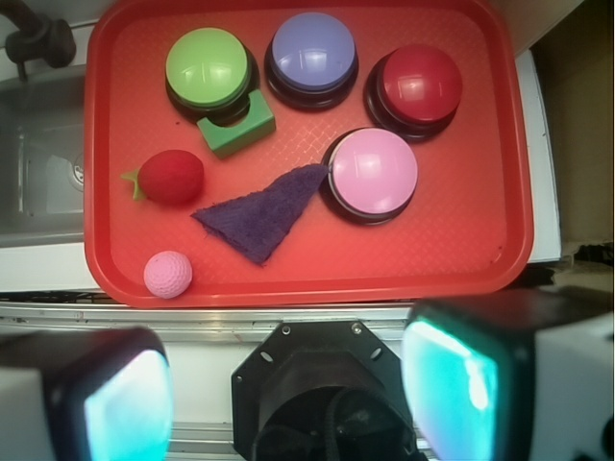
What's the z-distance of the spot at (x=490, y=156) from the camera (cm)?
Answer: Approx. 30 centimetres
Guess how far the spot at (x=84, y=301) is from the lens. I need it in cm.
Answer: Approx. 28 centimetres
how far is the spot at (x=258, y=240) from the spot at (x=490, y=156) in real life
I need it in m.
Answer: Approx. 0.24 metres
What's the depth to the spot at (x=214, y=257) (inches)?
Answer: Approx. 11 inches
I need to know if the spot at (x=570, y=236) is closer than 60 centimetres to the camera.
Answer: Yes
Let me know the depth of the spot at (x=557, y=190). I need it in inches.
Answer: Approx. 12 inches
